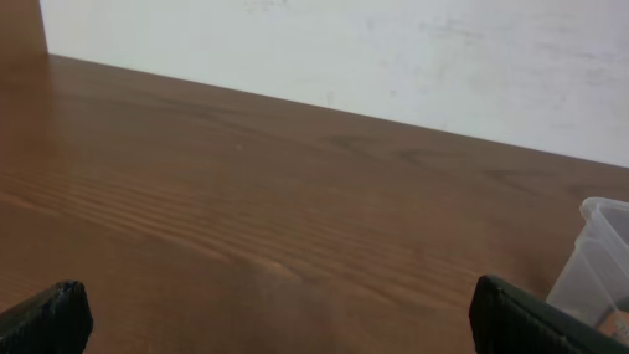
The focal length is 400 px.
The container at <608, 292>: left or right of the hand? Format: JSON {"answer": "right"}
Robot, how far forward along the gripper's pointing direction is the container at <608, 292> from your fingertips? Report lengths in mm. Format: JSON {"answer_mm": 107}
